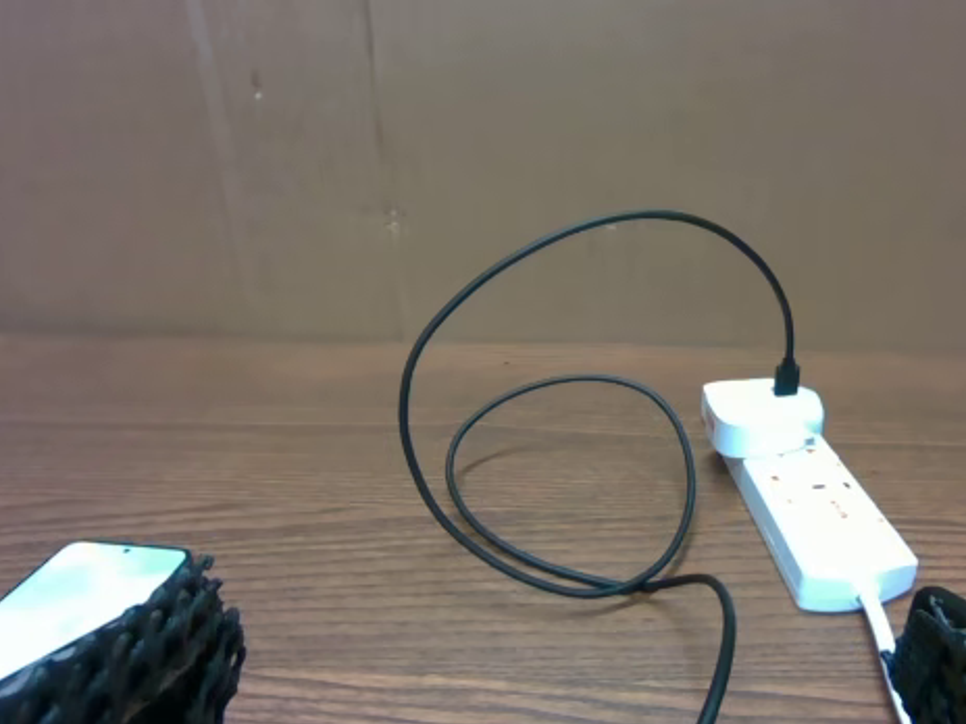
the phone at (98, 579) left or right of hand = left
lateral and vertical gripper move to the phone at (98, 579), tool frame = left: 24.7 cm, down: 16.8 cm
